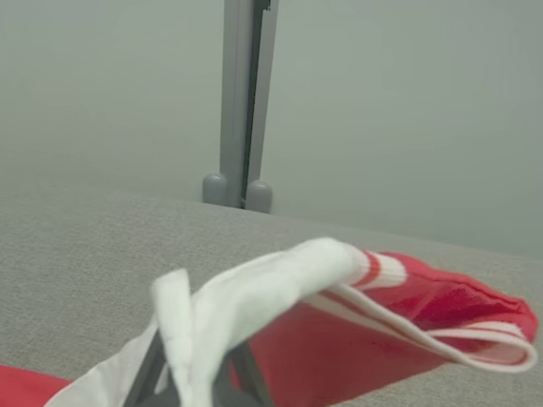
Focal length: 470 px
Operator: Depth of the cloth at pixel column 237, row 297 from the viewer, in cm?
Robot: roughly 9.1 cm
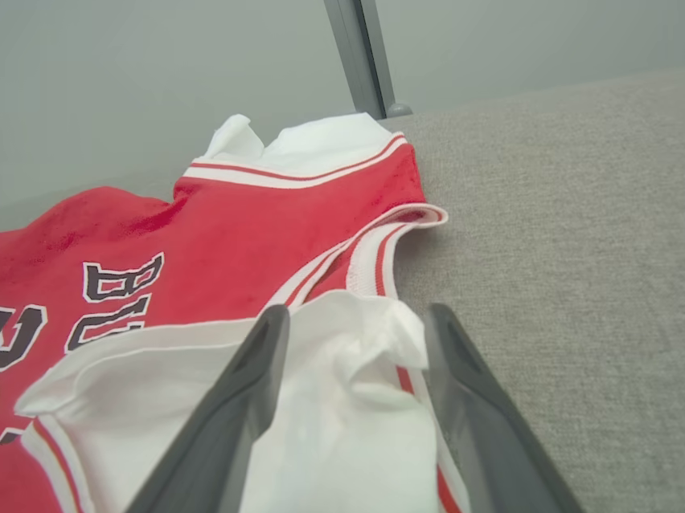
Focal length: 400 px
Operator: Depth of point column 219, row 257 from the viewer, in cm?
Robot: roughly 20.3 cm
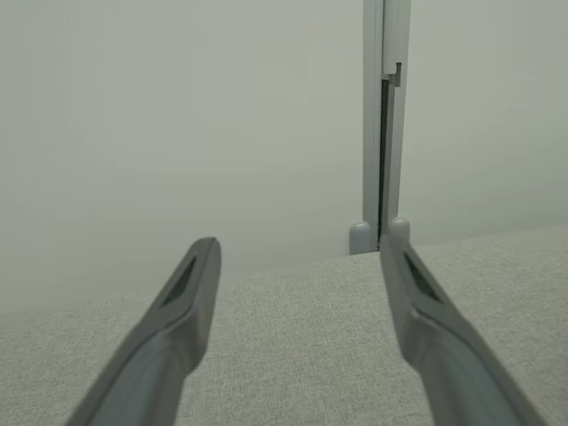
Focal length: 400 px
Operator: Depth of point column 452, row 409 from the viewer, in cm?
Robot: roughly 6.5 cm
